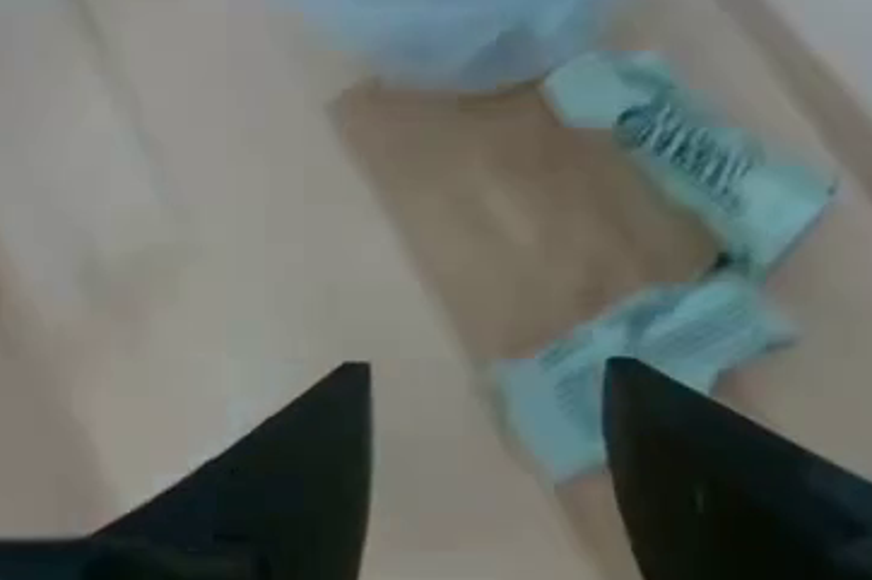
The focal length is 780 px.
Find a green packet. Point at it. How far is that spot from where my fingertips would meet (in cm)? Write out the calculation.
Where the fingertips would meet: pixel (496, 397), depth ≈ 11.0 cm
Green packet: pixel (759, 196), depth ≈ 17.3 cm
Forward = object depth − fingertip depth = 17.3 − 11.0 = 6.3 cm
Right of the fingertips ≈ 6.5 cm
Down from the fingertips ≈ -3.4 cm
Straight-line distance = √(forward² + right² + down²) = √(6.3² + 6.5² + (-3.4)²) = 9.7 cm
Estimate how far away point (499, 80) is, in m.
0.19
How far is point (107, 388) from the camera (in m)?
0.19
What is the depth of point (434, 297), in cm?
18.6
